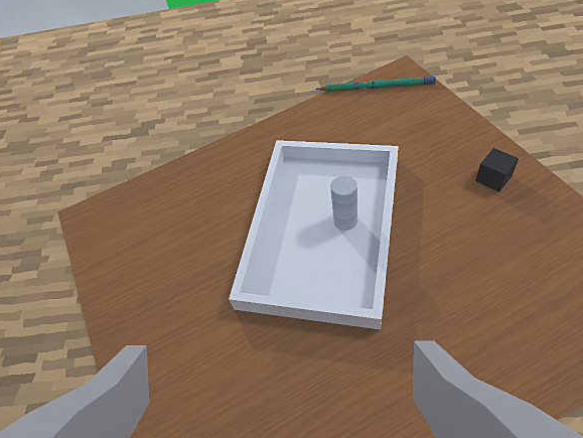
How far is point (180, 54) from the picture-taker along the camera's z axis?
2.184 feet

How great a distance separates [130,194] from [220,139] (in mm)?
121

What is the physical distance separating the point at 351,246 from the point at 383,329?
0.085 metres

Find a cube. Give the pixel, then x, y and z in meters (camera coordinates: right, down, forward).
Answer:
(496, 169), at (0.191, -0.046, 0.436)

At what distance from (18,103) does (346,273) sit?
1.750 feet

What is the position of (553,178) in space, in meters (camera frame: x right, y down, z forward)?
(0.253, -0.039, 0.452)

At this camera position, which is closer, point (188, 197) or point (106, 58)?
point (188, 197)

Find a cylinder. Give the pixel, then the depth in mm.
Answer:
(344,202), 409 mm

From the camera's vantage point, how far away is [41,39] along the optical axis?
743 millimetres

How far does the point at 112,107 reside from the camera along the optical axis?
61.4cm

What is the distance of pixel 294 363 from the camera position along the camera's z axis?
14.78 inches

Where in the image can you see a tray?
(311, 240)

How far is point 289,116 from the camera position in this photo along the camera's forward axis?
555 millimetres

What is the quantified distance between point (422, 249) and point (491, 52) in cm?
30.7

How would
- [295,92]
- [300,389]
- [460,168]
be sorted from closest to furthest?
[300,389] < [460,168] < [295,92]

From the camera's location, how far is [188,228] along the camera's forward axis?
47.3 centimetres

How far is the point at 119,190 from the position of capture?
518 millimetres

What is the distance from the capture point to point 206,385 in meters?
0.374

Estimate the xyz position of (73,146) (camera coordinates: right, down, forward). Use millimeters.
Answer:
(-273, -90, 577)

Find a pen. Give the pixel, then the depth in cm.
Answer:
(379, 84), 55.8 cm

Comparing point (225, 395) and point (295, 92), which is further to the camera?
point (295, 92)
